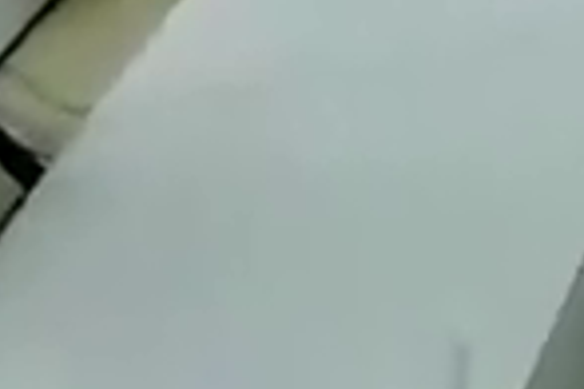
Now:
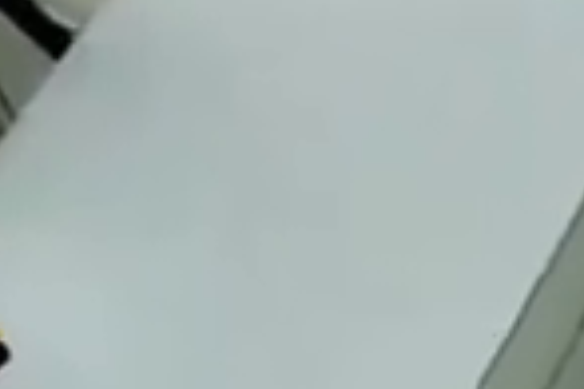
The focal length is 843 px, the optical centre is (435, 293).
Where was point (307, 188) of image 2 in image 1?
[299, 324]
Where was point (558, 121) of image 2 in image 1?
[517, 264]
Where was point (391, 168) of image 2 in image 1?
[374, 306]
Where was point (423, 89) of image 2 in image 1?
[396, 234]
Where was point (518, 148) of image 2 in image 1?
[485, 289]
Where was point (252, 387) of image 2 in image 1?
out of view
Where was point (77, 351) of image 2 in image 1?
out of view
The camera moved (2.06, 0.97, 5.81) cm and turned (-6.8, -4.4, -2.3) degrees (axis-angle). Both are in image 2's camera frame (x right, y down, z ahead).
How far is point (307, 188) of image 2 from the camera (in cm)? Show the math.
Same point in image 1: (299, 324)
Lens distortion: small
With the camera's turn undone = (299, 324) rotated by (6.8, 4.4, 2.3) degrees = (365, 220)
Shift in x = 365 - 307 = 58 px
Pixels from centre = 365 - 435 = -70 px
Depth = (focal length · move right - pixels from centre · move ahead) / shift = (843 · 2.06 - (-70) · 5.81) / 58 = (1736.58 - (-406.7)) / 58 = 2143.28 / 58 = 37.0 cm
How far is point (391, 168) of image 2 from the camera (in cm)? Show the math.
Same point in image 1: (374, 306)
Lens distortion: small
With the camera's turn undone = (374, 306) rotated by (6.8, 4.4, 2.3) degrees = (440, 205)
Shift in x = 440 - 391 = 49 px
Pixels from centre = 440 - 435 = 5 px
Depth = (focal length · move right - pixels from centre · move ahead) / shift = (843 · 2.06 - 5 · 5.81) / 49 = (1736.58 - 29.05) / 49 = 1707.53 / 49 = 34.8 cm
